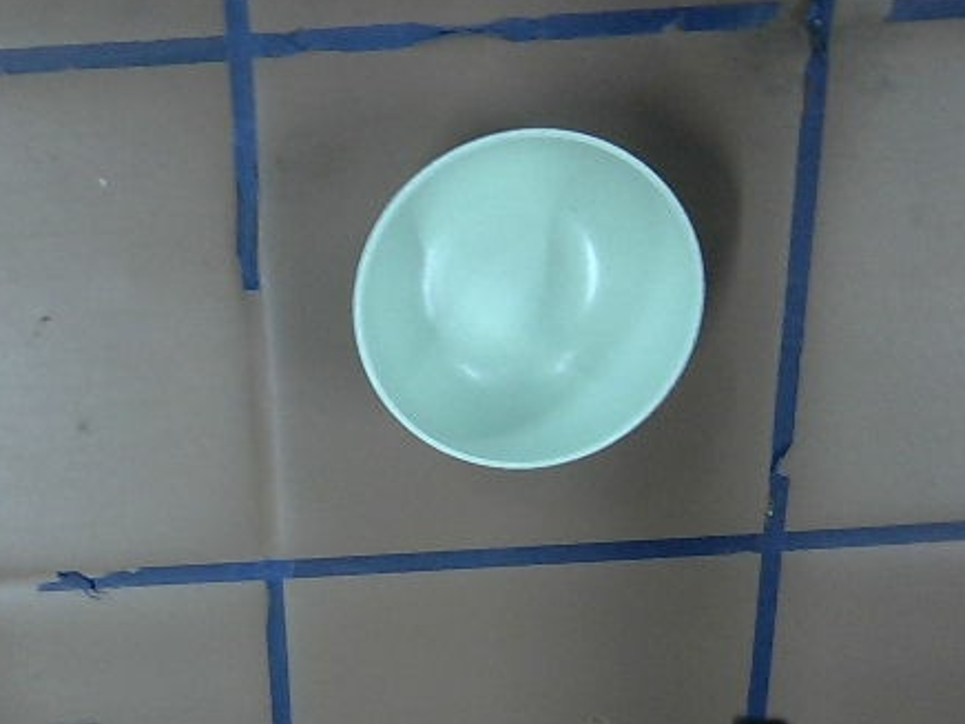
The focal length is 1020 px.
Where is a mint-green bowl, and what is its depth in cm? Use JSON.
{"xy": [530, 286], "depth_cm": 44.8}
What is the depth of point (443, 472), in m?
0.48
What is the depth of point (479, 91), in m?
0.43
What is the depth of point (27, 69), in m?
0.42
